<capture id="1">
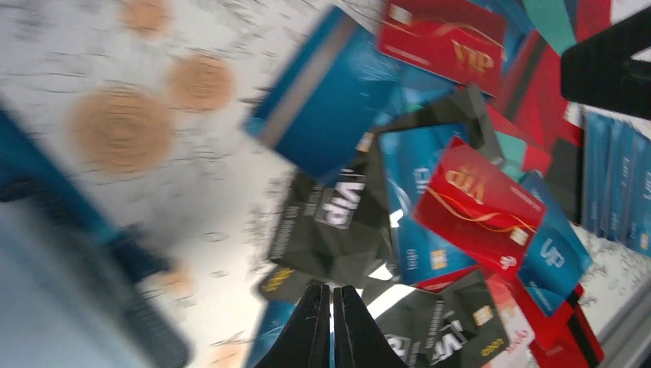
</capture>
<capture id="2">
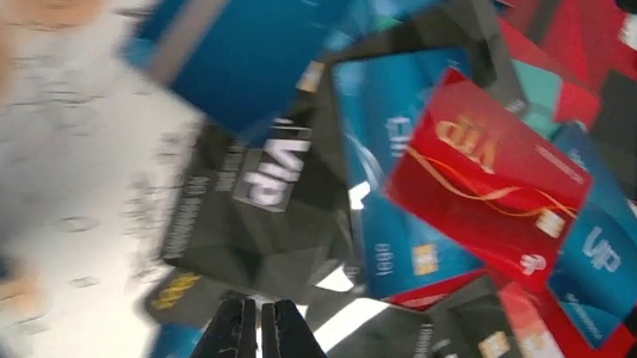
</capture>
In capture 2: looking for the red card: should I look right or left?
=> right
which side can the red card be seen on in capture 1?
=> right
